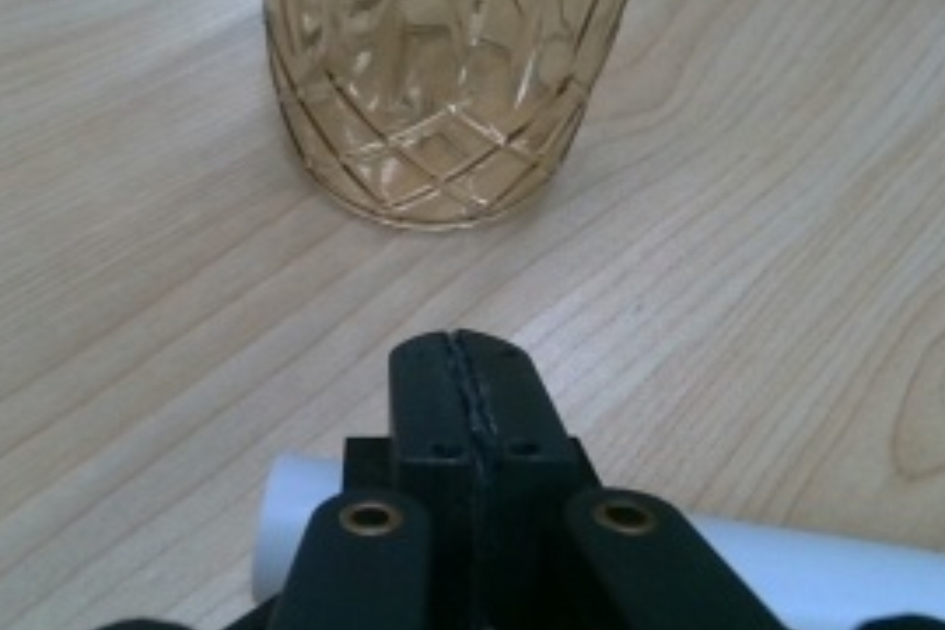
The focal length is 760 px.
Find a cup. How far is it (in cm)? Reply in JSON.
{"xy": [439, 29], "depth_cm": 13.3}
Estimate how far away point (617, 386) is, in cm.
15.6
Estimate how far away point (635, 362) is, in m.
0.158
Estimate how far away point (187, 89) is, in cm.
19.2
